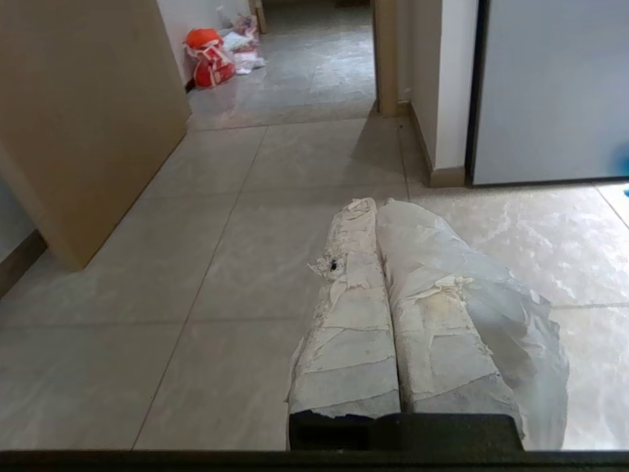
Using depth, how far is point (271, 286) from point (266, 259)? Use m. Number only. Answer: 0.12
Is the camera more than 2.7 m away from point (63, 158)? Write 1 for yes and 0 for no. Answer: 0
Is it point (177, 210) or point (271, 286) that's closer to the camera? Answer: point (271, 286)
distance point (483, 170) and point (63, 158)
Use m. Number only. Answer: 1.27
